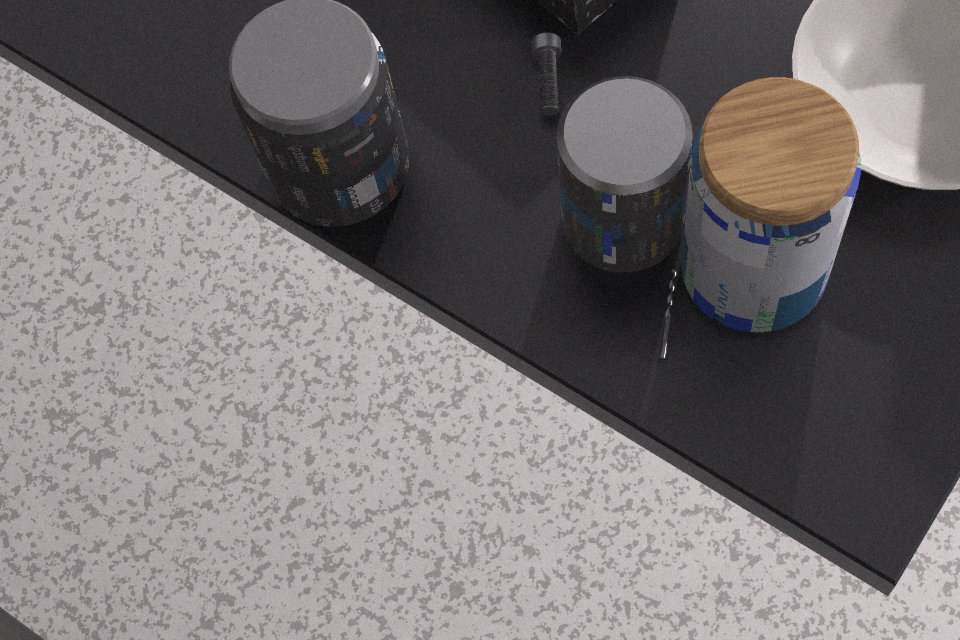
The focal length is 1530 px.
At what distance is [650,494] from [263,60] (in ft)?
2.955

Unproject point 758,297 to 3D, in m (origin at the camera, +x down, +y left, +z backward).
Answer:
(-0.012, -0.154, -0.846)

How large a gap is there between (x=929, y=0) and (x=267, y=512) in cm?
96.0

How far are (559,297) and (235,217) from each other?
94.9cm

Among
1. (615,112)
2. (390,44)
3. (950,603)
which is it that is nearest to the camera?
(615,112)

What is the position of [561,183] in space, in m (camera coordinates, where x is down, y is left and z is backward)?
(-0.077, -0.046, -0.868)

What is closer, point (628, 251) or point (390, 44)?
point (628, 251)

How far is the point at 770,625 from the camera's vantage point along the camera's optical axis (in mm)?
1568

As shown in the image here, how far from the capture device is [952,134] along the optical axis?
0.934m

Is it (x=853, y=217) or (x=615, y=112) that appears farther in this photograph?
(x=853, y=217)

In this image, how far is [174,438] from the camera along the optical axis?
5.574 feet

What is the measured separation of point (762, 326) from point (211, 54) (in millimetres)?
402

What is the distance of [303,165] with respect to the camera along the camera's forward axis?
0.869 m

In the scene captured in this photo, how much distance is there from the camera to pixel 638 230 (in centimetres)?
86.4

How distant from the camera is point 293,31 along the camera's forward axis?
854mm

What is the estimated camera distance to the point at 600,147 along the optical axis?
32.68 inches

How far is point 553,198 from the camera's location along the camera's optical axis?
3.096ft

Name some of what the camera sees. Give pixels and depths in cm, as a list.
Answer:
- jar [768,202]: 76.1 cm
